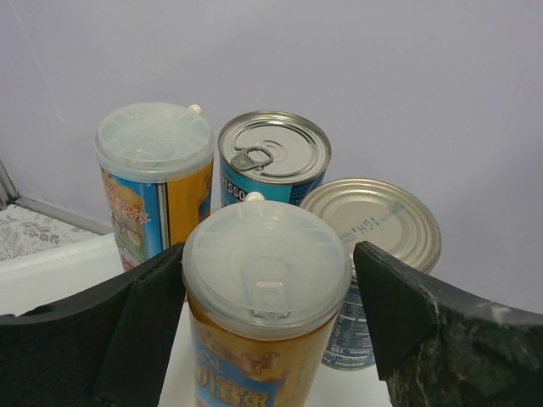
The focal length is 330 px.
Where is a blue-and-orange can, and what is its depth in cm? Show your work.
Position in the image: (153, 196)
Endpoints: (105, 192), (212, 169)
Size in pixels = √((212 − 105)² + (192 − 169)²) = 109 px
Actual size ≈ 6.3 cm
Distance from the camera = focal length × actual size / size in pixels = 330 × 6.3 / 109 = 19.1 cm
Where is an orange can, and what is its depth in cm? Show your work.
Position in the image: (255, 365)
Endpoints: (188, 303), (341, 303)
Size in pixels = 341 − 188 = 153 px
Actual size ≈ 5.6 cm
Distance from the camera = focal length × actual size / size in pixels = 330 × 5.6 / 153 = 12.1 cm
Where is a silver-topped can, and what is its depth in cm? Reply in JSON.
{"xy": [374, 224], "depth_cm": 19.5}
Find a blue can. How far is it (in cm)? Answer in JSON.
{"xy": [272, 161], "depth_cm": 24.4}
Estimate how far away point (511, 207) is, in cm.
42.9
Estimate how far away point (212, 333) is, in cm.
11.7
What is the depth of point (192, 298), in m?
0.119
